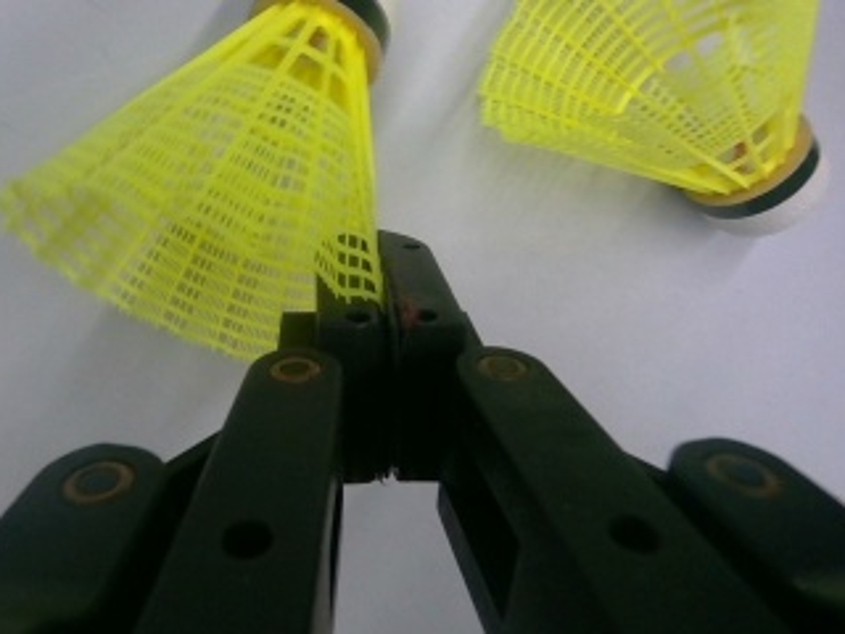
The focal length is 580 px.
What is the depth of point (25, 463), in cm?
13.0
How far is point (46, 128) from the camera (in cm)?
12.1
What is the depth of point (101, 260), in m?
0.113
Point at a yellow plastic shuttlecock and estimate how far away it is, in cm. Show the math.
Position in the image: (669, 64)
Opposite edges: (484, 116), (801, 116)
Size in pixels = 801 - 484 = 317 px
True size ≈ 6.4 cm
Distance = focal length · true size / size in pixels = 580 · 6.4 / 317 = 11.7 cm
